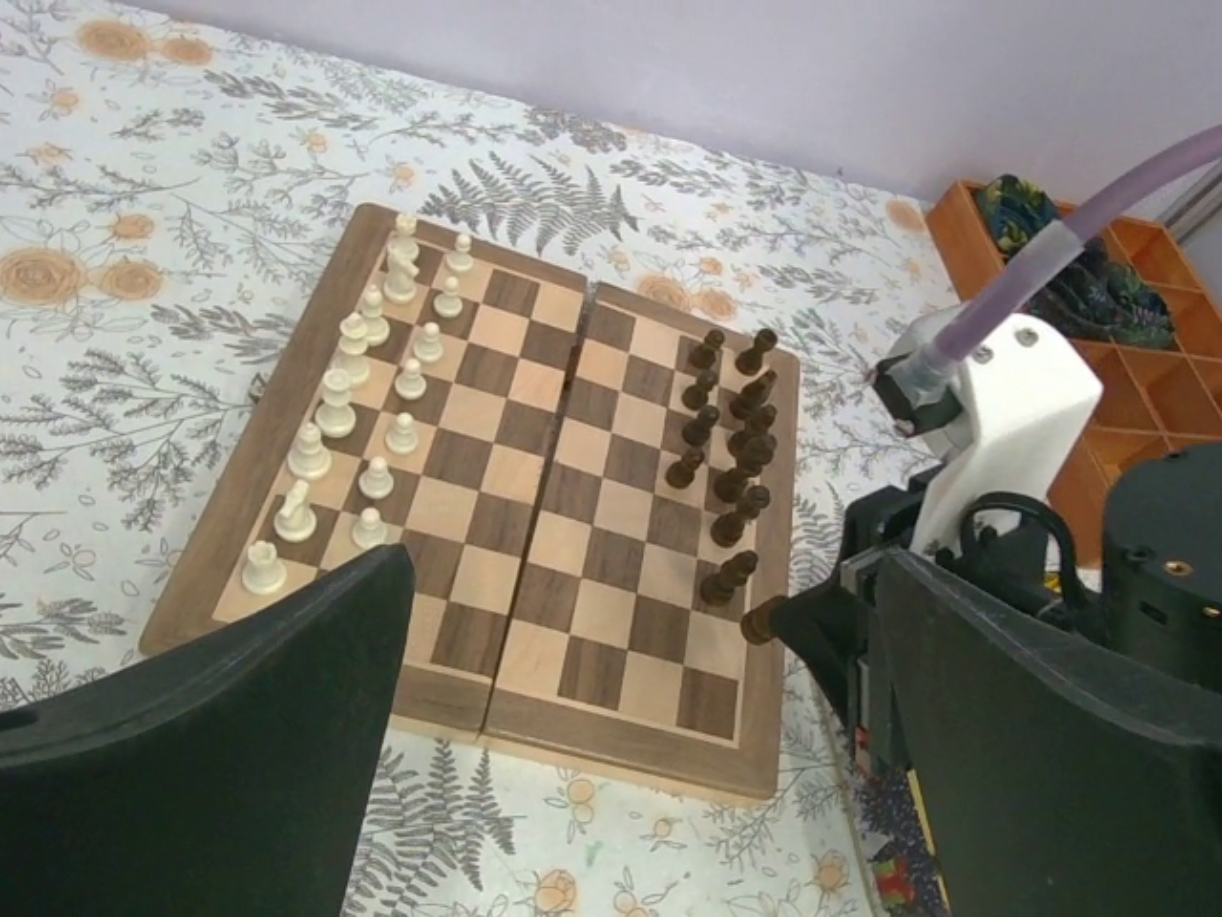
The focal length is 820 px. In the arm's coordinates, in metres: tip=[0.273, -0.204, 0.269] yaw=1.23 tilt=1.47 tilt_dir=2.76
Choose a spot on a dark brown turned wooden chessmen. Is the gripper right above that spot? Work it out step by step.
Dark brown turned wooden chessmen: pixel (732, 574)
Going straight down, the gripper lands at: (446, 825)
Gap right in the image ≈ 0.118 m
Gap up in the image ≈ 0.117 m
Image right, in the arm's axes = (cos(yaw), sin(yaw)) = (cos(1.23), sin(1.23)) = (0.334, 0.942)
Image up, in the arm's axes = (-sin(yaw), cos(yaw)) = (-0.942, 0.334)
Move = gap right × image right + gap up × image up = 0.118 × (0.334, 0.942) + 0.117 × (-0.942, 0.334) = (-0.071, 0.150) m
Goal = tip + move = (0.273, -0.204) + (-0.071, 0.150) = (0.202, -0.054) m
Length of the move = √((-0.071)² + 0.150²) = 0.166 m
Lined up (within 0.02 m)? 0.166 ≥ 0.02, so no
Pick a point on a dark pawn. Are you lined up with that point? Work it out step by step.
Dark pawn: pixel (749, 362)
Going straight down, the gripper lands at: (446, 825)
Gap right in the image ≈ 0.145 m
Gap up in the image ≈ 0.277 m
Image right, in the arm's axes = (cos(yaw), sin(yaw)) = (cos(1.23), sin(1.23)) = (0.334, 0.942)
Image up, in the arm's axes = (-sin(yaw), cos(yaw)) = (-0.942, 0.334)
Move = gap right × image right + gap up × image up = 0.145 × (0.334, 0.942) + 0.277 × (-0.942, 0.334) = (-0.213, 0.229) m
Goal = tip + move = (0.273, -0.204) + (-0.213, 0.229) = (0.060, 0.025) m
Length of the move = √((-0.213)² + 0.229²) = 0.313 m
Lined up (within 0.02 m)? 0.313 ≥ 0.02, so no
